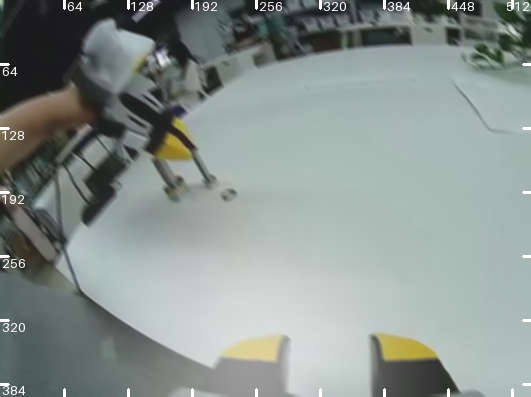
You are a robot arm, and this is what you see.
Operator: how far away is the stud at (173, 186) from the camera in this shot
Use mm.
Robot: Estimated at 371 mm.
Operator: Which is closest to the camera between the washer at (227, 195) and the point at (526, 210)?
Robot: The point at (526, 210) is in front.
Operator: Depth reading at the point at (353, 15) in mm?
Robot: Its depth is about 4174 mm.
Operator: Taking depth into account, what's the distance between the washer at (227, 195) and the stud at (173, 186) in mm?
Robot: It comes to 105 mm.
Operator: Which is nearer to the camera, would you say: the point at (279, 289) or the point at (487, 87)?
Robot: Closer: the point at (279, 289)
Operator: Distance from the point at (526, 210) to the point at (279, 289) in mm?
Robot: Somewhere around 237 mm.
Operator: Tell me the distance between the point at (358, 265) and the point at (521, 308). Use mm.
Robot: roughly 131 mm
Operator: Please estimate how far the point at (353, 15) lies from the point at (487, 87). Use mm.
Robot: ~5487 mm
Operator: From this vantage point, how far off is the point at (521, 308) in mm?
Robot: Depth: 91 mm.
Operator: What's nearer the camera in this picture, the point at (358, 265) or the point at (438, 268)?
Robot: Going with the point at (438, 268).
